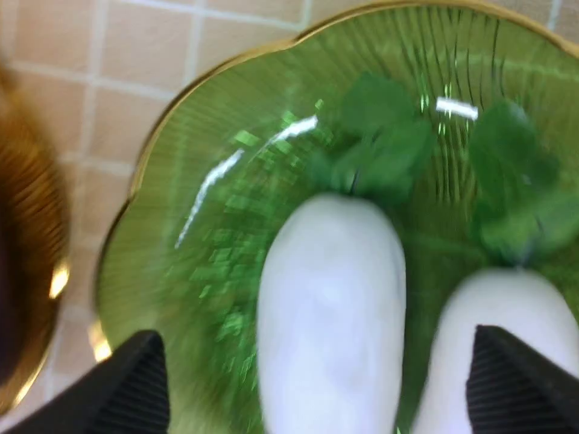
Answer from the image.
Q: Which sits further from the lens, the radish at pixel column 330, row 313 or the surface at column 56, row 163?
A: surface at column 56, row 163
Q: What's the distance from my viewpoint to the surface at column 495, row 345, in centimeters?
A: 10.2
Q: I'm trying to tell which is farther from the camera, the surface at column 51, row 273 or the surface at column 346, row 269.
A: surface at column 51, row 273
Q: If you measured from the camera, would the surface at column 556, row 374 or the surface at column 440, row 127 be closer?
A: surface at column 556, row 374
